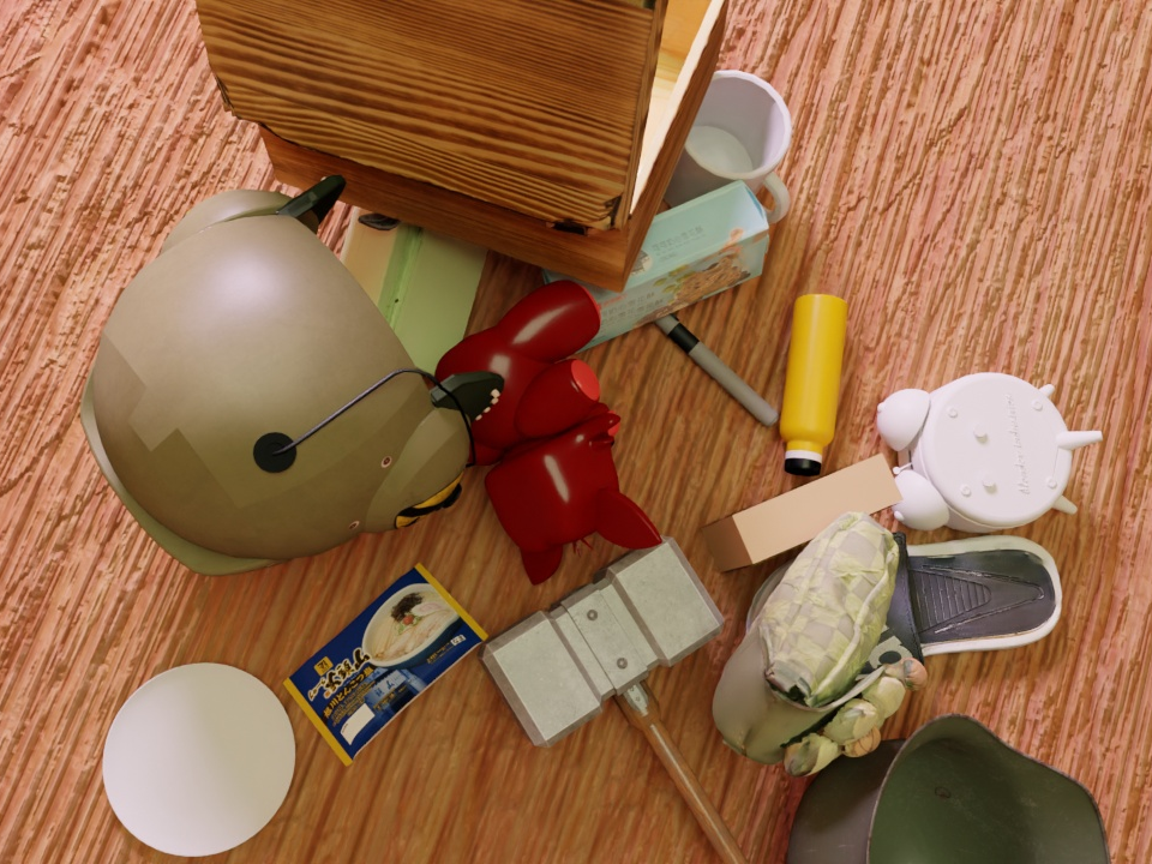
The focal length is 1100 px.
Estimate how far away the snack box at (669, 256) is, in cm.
86.2
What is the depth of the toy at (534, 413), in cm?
80.5
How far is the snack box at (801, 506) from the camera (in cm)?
84.7
